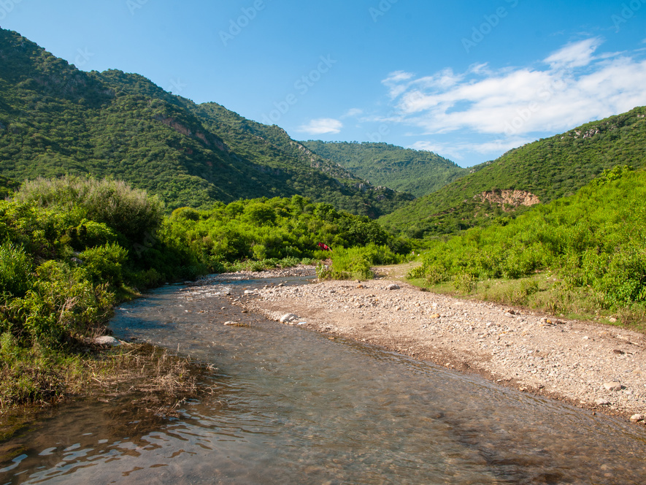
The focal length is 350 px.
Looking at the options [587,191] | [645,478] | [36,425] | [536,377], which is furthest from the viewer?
[587,191]

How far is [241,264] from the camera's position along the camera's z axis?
33366mm

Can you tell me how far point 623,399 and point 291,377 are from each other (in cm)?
608

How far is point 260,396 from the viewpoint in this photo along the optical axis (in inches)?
258

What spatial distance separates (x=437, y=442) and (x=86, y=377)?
6156mm

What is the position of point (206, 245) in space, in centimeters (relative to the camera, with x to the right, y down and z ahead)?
(-1147, 26, 3536)

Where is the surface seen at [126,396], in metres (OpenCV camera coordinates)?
(-3.38, 2.66, 6.20)

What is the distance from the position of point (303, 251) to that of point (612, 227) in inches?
1361

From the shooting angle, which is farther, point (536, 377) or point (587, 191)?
point (587, 191)

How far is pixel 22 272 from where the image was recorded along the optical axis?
24.7 feet

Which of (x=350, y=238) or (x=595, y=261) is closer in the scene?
(x=595, y=261)

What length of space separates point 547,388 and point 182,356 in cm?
795

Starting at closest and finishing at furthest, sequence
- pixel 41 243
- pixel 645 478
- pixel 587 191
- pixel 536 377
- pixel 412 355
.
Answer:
pixel 645 478, pixel 536 377, pixel 412 355, pixel 41 243, pixel 587 191

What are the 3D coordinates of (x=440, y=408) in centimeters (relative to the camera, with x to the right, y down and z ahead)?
(206, 290, 608)

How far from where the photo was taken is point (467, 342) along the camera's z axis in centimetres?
916

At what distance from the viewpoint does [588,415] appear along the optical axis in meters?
5.70

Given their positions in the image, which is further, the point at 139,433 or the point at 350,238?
the point at 350,238

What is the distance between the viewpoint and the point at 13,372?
5747 mm

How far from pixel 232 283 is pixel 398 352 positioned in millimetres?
16756

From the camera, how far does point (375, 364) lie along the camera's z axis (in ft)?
27.1

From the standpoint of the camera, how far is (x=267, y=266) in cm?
3453

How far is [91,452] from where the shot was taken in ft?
15.3

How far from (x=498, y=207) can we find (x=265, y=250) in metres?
49.7
